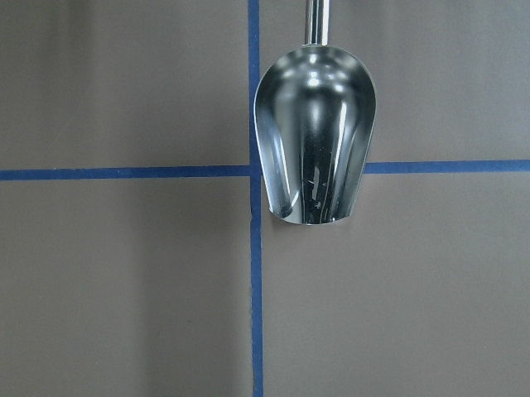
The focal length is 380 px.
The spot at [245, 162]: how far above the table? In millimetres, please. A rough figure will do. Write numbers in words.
Zero millimetres
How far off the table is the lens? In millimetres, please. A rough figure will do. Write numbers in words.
Three hundred forty-eight millimetres
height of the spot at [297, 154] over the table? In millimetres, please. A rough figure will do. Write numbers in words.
Twenty-eight millimetres
